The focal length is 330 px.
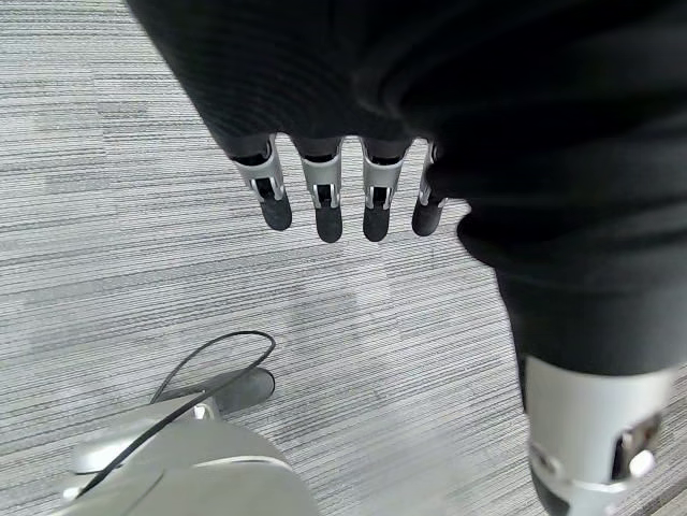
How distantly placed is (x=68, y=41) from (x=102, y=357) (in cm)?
51.4

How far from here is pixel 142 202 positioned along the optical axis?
1.812ft

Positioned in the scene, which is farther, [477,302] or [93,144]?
[477,302]

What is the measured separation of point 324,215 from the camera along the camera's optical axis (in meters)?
0.18

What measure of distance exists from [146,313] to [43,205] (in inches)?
8.84

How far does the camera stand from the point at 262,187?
14.2 cm

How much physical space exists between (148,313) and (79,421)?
0.597 ft

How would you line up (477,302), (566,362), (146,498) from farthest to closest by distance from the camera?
(477,302) → (146,498) → (566,362)

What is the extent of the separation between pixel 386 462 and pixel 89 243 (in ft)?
2.05

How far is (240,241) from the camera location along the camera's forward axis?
1.920 feet

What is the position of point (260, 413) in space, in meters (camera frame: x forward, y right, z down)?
(0.564, -0.152, 0.228)

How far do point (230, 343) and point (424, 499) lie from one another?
1.528 feet

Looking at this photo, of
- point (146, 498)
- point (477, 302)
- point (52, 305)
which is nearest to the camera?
point (146, 498)

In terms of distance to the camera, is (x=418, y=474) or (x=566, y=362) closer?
(x=566, y=362)

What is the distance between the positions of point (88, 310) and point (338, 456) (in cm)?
47.3

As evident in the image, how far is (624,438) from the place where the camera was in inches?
2.57

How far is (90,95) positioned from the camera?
54.5 cm

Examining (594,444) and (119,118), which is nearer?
(594,444)

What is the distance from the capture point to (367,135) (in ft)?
0.29

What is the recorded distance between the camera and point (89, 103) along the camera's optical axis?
0.54 metres

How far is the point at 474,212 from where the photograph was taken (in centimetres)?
6.9

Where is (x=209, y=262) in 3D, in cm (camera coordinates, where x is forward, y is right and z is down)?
(56.9, -23.9, -2.4)

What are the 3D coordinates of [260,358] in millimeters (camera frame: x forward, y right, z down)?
(576, -155, 139)
